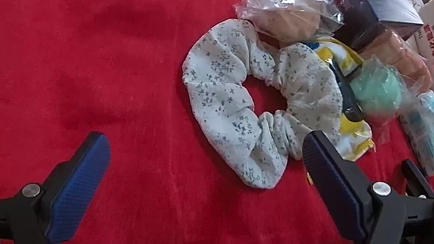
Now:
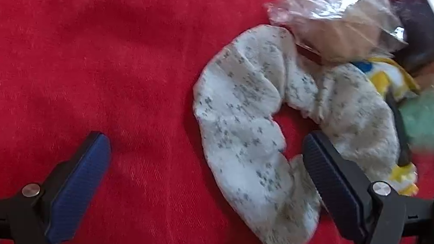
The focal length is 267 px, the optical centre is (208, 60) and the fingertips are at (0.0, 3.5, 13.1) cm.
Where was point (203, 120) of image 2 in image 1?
[190, 85]
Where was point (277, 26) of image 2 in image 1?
[242, 19]
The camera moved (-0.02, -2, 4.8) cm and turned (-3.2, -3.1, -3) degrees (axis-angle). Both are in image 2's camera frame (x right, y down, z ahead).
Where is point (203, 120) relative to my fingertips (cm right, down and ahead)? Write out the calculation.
Match in image 1: (190, 85)
Lens distortion: small
Corrected for the turn = (190, 85) rotated by (3.2, 3.1, 3) degrees = (204, 69)
Disparity in y = 69 - 120 = -51 px
Pixels from centre = 69 - 60 = 9 px
Depth = (focal length · move down - pixels from centre · move ahead) / disparity = (267 · (-2) - 9 · 4.8) / (-51) = (-534 - 43.2) / (-51) = -577.2 / (-51) = 11.3 cm
Right of the camera = (x - centre x) · depth / focal length = (203 - 208) · 11.3 / 267 = -0.2 cm
Down from the camera = (y - centre y) · depth / focal length = (120 - 60) · 11.3 / 267 = 2.5 cm
From the fingertips = (right, down, depth) - fingertips = (-0.2, 2.5, 11.3) - (0.0, 3.5, 13.1) = (-0.2, -1.0, -1.8) cm
Between the fingers? maybe
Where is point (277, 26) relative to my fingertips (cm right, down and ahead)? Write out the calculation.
Match in image 1: (242, 19)
Lens distortion: small
Corrected for the turn = (242, 19) rotated by (3.2, 3.1, 3) degrees = (260, 5)
Disparity in y = 5 - 26 = -21 px
Pixels from centre = 5 - 60 = -55 px
Depth = (focal length · move down - pixels from centre · move ahead) / disparity = (267 · (-2) - (-55) · 4.8) / (-21) = (-534 - (-264)) / (-21) = -270 / (-21) = 12.9 cm
Right of the camera ≈ 3.5 cm
Down from the camera ≈ -1.7 cm
From the fingertips = (right, down, depth) - fingertips = (3.5, -1.7, 12.9) - (0.0, 3.5, 13.1) = (3.5, -5.2, -0.2) cm
Between the fingers? no
